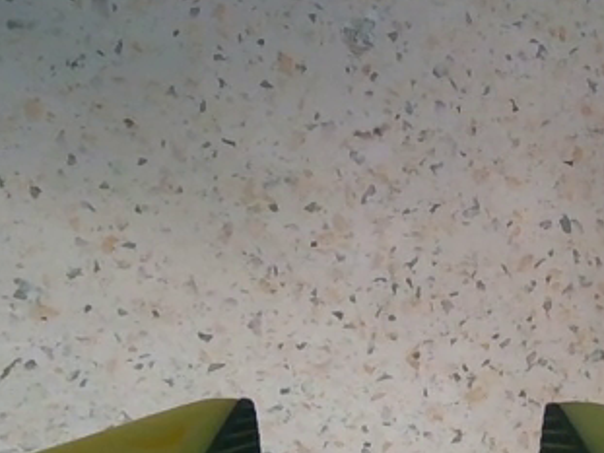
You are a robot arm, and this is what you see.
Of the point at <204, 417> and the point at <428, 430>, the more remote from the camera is the point at <428, 430>.
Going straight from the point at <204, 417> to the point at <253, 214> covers 91 millimetres.
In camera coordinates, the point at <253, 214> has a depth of 173 millimetres.
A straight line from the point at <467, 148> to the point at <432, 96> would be 16 millimetres long.
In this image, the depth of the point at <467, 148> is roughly 181 millimetres.
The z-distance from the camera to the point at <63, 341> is 170 millimetres.
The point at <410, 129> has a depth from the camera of 177 millimetres.
